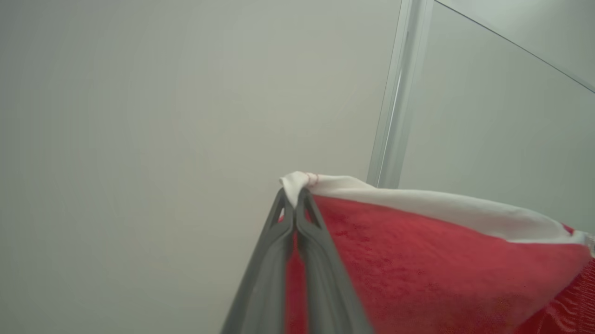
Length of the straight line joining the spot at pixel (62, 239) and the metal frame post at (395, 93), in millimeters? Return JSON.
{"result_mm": 604}
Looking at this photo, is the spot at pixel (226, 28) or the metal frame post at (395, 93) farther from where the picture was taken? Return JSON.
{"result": "metal frame post at (395, 93)"}
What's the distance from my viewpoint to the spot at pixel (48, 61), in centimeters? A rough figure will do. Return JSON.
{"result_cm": 30}
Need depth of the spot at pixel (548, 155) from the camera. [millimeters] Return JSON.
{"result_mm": 609}
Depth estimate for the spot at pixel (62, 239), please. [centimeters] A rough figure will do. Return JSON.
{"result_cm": 30}
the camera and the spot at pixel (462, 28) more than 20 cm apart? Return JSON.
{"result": true}
